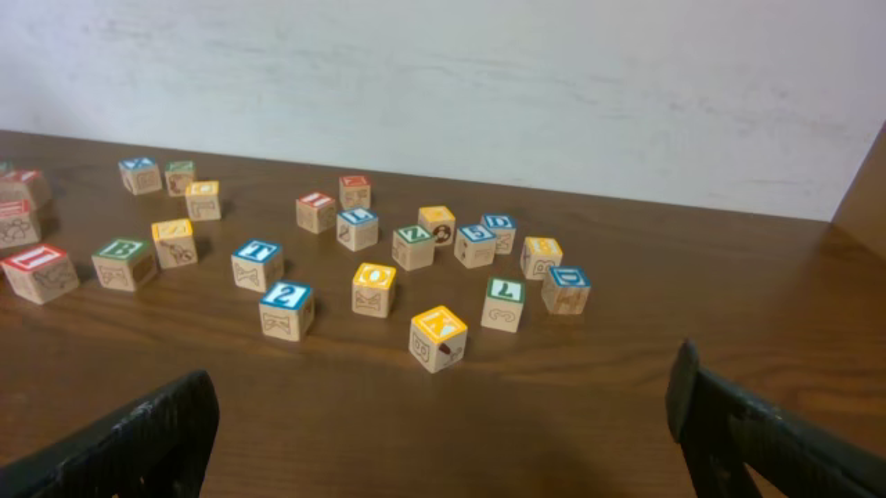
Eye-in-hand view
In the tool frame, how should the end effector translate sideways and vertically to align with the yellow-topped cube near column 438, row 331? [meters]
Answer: Left by 0.002m, down by 0.110m.
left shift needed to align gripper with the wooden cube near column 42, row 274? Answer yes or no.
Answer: Yes.
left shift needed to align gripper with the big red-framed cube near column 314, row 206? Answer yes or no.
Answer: Yes.
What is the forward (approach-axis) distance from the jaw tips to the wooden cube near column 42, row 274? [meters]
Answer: Approximately 0.216m.
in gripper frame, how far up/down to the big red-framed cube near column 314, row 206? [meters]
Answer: Down by 0.078m.
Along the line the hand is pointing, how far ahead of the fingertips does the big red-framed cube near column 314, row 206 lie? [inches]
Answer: Approximately 13.8in.
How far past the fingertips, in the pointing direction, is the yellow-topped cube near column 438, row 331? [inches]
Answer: Approximately 7.3in.
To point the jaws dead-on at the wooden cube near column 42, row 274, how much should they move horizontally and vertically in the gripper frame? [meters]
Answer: Left by 0.294m, down by 0.083m.
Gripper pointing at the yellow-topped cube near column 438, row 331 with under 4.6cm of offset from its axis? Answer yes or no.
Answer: No.
